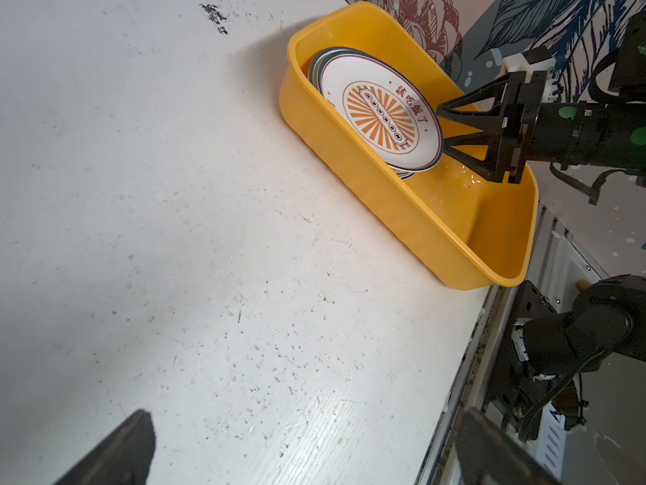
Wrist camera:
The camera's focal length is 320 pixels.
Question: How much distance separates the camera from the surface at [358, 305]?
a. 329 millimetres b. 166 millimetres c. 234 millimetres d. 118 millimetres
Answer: a

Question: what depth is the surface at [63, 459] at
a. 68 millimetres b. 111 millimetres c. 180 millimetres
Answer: c

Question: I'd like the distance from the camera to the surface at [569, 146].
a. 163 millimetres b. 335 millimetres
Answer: b

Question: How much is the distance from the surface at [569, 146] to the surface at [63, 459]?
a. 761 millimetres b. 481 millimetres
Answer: b

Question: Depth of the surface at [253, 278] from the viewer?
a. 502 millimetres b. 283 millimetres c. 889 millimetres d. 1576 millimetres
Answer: b

